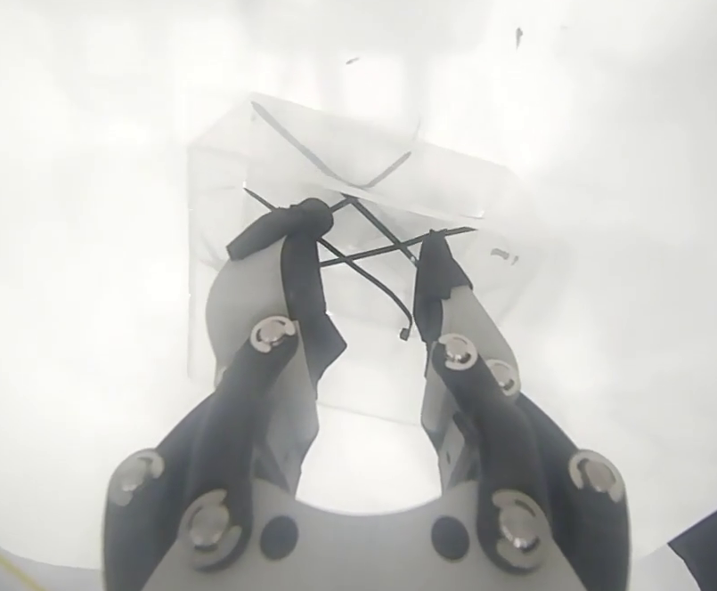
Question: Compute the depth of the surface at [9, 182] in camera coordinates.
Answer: 15.1 centimeters.

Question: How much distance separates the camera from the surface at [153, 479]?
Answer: 6.9 centimeters.

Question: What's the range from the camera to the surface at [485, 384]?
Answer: 7.7 centimeters.

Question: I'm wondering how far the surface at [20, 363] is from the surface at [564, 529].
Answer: 27.3 centimeters.

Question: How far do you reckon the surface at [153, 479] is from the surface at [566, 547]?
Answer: 6.6 centimeters.

